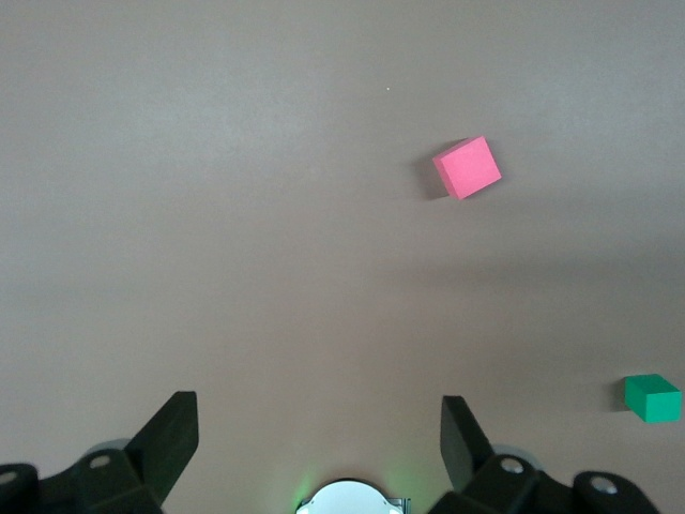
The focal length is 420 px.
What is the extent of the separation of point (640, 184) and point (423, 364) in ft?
1.331

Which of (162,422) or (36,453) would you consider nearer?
(162,422)

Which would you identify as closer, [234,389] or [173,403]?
[173,403]

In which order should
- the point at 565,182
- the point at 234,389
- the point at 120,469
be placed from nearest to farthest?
the point at 120,469 → the point at 565,182 → the point at 234,389

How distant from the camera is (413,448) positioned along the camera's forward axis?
2.287 feet

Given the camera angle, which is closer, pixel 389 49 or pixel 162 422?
pixel 162 422

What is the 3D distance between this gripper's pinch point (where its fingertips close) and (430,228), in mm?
471

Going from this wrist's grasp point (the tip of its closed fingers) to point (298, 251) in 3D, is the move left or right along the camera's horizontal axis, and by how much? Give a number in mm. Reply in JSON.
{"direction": "left", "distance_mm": 61}

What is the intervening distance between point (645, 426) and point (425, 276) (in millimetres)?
448

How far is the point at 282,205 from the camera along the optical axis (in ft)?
1.974

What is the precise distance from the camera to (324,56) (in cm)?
55.0

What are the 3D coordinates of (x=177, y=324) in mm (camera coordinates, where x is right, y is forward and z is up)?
(-267, 655, -100)

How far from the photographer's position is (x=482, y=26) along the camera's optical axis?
1.754 feet

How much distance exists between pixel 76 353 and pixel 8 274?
16.0 centimetres

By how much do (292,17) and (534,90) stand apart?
13.20 inches

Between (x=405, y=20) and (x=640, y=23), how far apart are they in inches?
11.82

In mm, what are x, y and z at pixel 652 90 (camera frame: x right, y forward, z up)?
(407, 547, 227)

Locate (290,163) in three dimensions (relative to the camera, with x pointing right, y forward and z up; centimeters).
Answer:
(-7.8, 58.7, 13.9)

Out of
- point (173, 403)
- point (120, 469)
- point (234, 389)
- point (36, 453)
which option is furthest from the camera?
point (36, 453)

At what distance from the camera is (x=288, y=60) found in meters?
0.553

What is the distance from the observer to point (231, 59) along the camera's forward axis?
55.5cm

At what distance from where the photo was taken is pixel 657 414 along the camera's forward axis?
2.004 ft

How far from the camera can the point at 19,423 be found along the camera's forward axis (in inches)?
28.07

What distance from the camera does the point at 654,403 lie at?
0.607 meters

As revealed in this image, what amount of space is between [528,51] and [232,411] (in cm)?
69.6

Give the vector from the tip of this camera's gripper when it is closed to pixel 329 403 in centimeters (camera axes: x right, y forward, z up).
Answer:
(-1.7, 51.6, -17.0)

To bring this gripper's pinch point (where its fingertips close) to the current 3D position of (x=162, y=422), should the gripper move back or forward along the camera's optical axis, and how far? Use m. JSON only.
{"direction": "back", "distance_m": 0.038}
